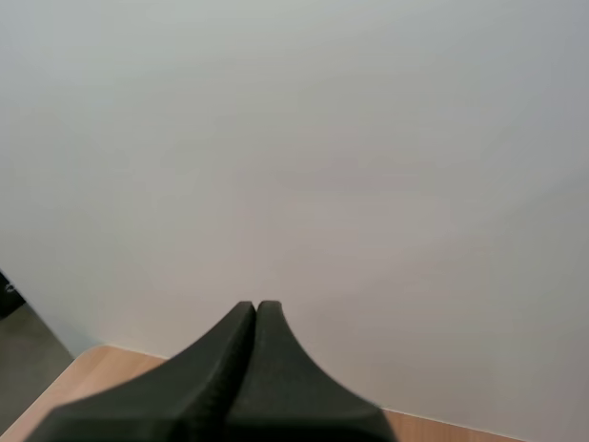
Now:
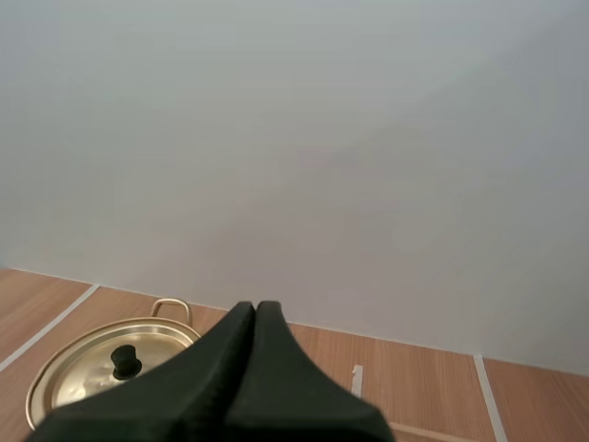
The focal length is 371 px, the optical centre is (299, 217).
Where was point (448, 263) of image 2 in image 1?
[561, 372]
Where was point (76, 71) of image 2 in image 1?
[123, 194]
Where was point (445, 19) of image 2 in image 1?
[537, 117]
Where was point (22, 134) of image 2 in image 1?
[93, 246]
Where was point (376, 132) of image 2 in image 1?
[452, 243]
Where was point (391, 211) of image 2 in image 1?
[479, 319]
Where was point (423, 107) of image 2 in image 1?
[513, 216]
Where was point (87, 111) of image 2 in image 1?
[141, 227]
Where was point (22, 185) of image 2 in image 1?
[104, 284]
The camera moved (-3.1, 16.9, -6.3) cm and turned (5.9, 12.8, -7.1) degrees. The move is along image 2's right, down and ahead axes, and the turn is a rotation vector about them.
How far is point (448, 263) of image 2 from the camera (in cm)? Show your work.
Same point in image 1: (561, 372)
Lens distortion: small
With the camera's turn undone = (561, 372) rotated by (-5.9, -12.8, 7.1) degrees = (441, 423)
Disparity in y = 423 − 263 = 160 px
Pixels from centre = 423 − 217 = 206 px
Depth = (focal length × move down − pixels from centre × move ahead) ÷ disparity = (371 × 16.9 − 206 × (-6.3)) ÷ 160 = (6269.9 − (-1297.8)) ÷ 160 = 7567.7 ÷ 160 = 47.3 cm
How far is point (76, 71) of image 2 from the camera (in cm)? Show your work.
Same point in image 1: (123, 194)
Lens distortion: small
With the camera's turn undone = (123, 194) rotated by (-5.9, -12.8, 7.1) degrees = (11, 201)
Disparity in y = 201 − 71 = 130 px
Pixels from centre = 201 − 217 = -16 px
Depth = (focal length × move down − pixels from centre × move ahead) ÷ disparity = (371 × 16.9 − (-16) × (-6.3)) ÷ 130 = (6269.9 − 100.8) ÷ 130 = 6169.1 ÷ 130 = 47.5 cm
